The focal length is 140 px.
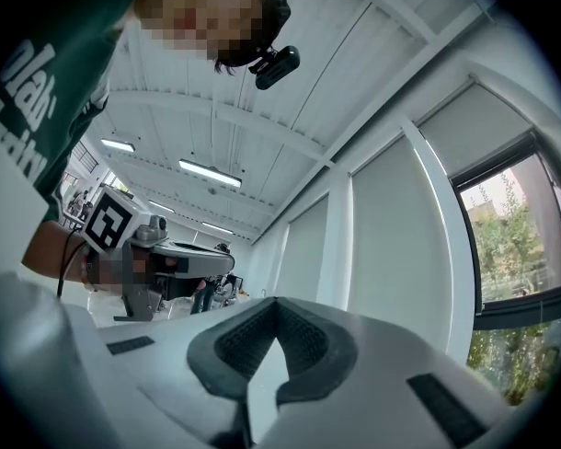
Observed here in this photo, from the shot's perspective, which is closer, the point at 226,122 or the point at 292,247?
the point at 226,122

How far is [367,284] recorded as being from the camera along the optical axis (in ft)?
2.866

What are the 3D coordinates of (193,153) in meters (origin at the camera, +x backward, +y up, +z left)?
(-1.942, 1.183, 1.435)

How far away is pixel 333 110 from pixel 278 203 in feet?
6.431

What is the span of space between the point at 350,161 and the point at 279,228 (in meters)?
1.828

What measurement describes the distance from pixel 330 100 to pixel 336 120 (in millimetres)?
226

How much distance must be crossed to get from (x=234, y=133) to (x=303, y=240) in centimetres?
175.8

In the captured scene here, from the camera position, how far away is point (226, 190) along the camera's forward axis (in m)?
2.660

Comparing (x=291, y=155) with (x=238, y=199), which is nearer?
(x=291, y=155)

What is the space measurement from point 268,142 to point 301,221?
1333mm

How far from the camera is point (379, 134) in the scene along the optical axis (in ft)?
3.179

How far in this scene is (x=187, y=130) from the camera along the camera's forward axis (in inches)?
60.89

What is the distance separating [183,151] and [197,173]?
0.509 m

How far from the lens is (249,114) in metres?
1.284

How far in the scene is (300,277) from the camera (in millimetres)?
1762

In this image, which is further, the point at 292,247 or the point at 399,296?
the point at 292,247

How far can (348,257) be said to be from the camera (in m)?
1.113

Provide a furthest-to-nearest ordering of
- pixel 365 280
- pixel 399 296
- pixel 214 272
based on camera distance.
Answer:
pixel 365 280, pixel 399 296, pixel 214 272

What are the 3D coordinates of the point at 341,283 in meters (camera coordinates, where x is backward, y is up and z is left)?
(-1.015, -0.474, -0.489)

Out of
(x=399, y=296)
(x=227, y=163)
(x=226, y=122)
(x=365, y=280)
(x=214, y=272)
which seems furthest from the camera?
(x=227, y=163)

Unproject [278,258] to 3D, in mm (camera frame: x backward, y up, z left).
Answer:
(-2532, -621, 42)

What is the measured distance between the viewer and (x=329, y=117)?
3.922 feet

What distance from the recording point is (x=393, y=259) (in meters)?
0.758
